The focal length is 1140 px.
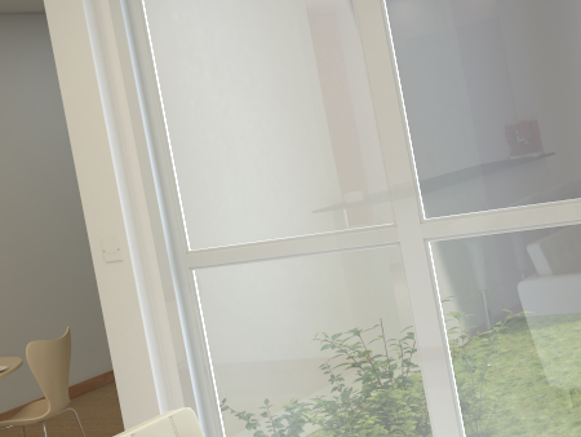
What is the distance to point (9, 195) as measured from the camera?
9.12 m

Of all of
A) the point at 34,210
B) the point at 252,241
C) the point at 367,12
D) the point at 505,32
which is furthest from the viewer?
the point at 34,210

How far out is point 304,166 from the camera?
5158 mm

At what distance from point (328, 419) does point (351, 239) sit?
86cm

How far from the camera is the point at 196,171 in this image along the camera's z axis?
18.0ft

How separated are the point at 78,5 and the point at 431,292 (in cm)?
222

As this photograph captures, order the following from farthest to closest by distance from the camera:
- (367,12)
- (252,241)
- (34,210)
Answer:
(34,210), (252,241), (367,12)

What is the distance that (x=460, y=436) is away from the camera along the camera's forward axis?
4.93 m

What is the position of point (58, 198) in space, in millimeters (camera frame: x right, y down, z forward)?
(-1939, -169, 9562)

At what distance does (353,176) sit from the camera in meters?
5.03

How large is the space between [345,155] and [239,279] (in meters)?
0.86

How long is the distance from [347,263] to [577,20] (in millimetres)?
1481

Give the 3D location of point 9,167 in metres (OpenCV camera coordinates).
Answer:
(-2.25, -0.41, 9.16)

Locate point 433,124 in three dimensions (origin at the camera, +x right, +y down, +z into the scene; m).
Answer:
(0.60, -0.39, 4.78)

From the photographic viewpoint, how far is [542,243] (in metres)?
4.60

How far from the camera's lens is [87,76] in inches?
220

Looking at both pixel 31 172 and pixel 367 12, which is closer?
pixel 367 12

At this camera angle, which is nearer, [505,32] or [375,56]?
[505,32]

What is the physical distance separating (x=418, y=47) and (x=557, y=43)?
1.96ft

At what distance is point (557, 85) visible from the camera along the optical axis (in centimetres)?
446

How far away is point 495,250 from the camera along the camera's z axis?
15.5 ft

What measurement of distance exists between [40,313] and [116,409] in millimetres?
1142

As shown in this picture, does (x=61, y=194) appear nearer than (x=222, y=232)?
No
